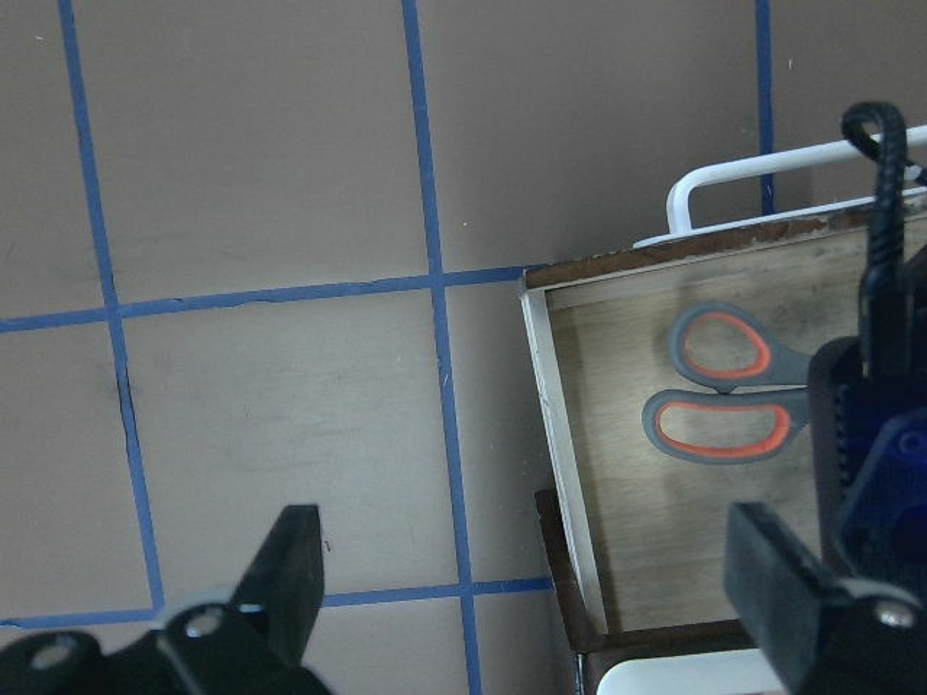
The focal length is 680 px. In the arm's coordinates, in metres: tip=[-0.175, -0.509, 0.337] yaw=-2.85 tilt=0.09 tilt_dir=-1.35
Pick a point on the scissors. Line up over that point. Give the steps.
Scissors: at (777, 365)
Going straight down, the gripper lands at: (499, 344)
Error right in the image ≈ 0.150 m
Error up in the image ≈ 0.000 m
Image right, in the arm's axes = (cos(yaw), sin(yaw)) = (cos(-2.85), sin(-2.85)) = (-0.958, -0.287)
Image up, in the arm's axes = (-sin(yaw), cos(yaw)) = (0.287, -0.958)
Move = error right × image right + error up × image up = 0.150 × (-0.958, -0.287) + 0.000 × (0.287, -0.958) = (-0.144, -0.043) m
New position = tip + move = (-0.175, -0.509) + (-0.144, -0.043) = (-0.319, -0.552) m
Length of the move = √((-0.144)² + (-0.043)²) = 0.150 m
Lined up before moving (within 0.02 m)? 0.150 ≥ 0.02, so no
